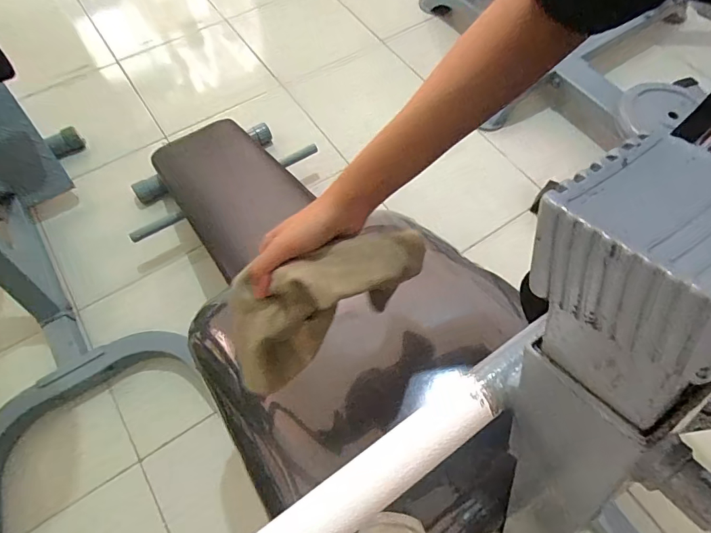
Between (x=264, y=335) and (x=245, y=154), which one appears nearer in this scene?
(x=264, y=335)

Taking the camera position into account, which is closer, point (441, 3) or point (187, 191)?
point (187, 191)

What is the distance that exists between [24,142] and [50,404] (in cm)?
65.0

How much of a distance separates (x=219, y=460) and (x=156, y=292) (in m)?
0.45

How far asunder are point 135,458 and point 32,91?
1.14 m

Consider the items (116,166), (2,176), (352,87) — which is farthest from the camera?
(352,87)

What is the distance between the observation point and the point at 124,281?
105.8 centimetres

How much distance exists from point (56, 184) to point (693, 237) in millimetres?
1363

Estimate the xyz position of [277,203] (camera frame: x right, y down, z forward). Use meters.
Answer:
(-0.233, -0.188, 1.284)

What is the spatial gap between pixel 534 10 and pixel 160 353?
93.3 centimetres

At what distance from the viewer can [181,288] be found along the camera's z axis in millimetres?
1107

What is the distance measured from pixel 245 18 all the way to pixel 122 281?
1.06 meters

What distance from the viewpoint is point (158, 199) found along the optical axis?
1184 millimetres

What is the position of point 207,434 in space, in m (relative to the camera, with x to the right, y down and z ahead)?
(-0.318, 0.361, 0.916)

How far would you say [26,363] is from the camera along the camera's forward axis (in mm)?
972

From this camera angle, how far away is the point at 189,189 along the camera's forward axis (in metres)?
1.20

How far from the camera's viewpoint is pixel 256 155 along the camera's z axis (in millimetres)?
1235

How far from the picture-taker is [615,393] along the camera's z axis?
0.17 m

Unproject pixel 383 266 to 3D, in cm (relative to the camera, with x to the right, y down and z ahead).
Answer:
(2.4, 0.0, 35.9)

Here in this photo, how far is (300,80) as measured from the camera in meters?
1.39

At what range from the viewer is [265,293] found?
34.8 cm

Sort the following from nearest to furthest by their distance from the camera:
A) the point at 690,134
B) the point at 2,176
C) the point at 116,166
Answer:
the point at 690,134
the point at 2,176
the point at 116,166

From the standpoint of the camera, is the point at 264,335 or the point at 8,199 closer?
the point at 264,335
